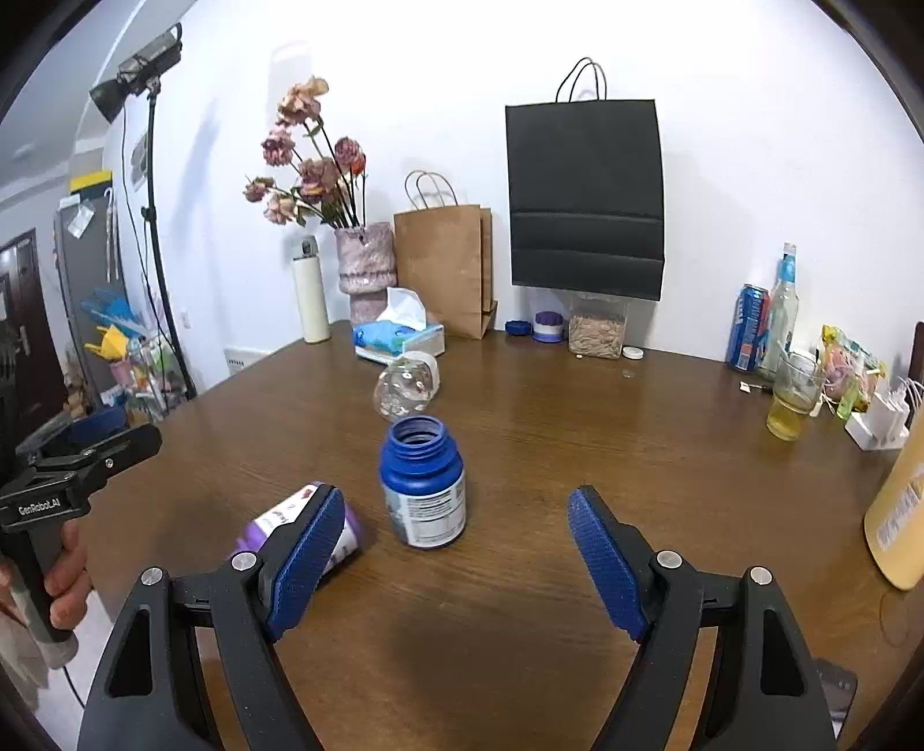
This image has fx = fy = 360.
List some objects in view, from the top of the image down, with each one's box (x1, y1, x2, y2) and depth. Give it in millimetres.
black paper bag: [506, 79, 664, 300], 439 mm
brown paper bag: [394, 170, 496, 339], 662 mm
flower vase: [334, 222, 397, 326], 690 mm
blue can: [725, 285, 770, 372], 495 mm
clear plastic jar: [568, 295, 627, 359], 569 mm
tissue pack: [353, 321, 445, 365], 573 mm
blue plastic bottle: [379, 415, 466, 548], 236 mm
purple bottle: [232, 482, 360, 575], 205 mm

